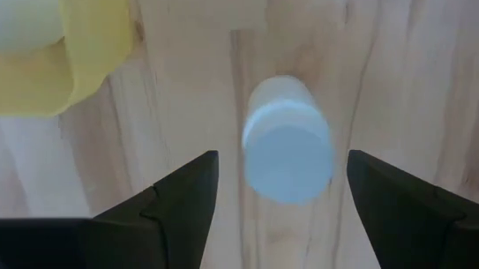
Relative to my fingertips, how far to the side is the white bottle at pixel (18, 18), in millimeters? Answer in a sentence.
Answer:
The TCP must translate sideways to align with the white bottle at pixel (18, 18), by 116 millimeters to the left.
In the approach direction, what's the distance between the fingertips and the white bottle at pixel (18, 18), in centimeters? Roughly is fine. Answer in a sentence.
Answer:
The axial distance from the jaws to the white bottle at pixel (18, 18) is 4 centimeters.
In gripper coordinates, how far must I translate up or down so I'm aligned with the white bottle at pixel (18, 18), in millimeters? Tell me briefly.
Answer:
Shift 50 millimeters up.
